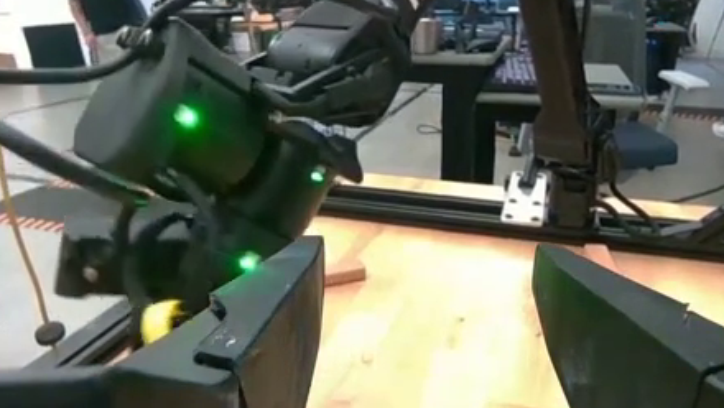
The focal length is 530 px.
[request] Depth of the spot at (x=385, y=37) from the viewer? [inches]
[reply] 12.2 inches
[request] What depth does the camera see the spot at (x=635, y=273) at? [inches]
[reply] 21.8 inches
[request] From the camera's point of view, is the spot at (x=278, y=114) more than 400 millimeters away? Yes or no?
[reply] no
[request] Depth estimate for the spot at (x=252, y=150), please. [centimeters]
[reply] 27.4 centimeters
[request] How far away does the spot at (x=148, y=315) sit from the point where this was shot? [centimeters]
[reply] 25.7 centimeters
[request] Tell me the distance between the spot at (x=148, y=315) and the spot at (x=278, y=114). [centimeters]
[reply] 11.7 centimeters
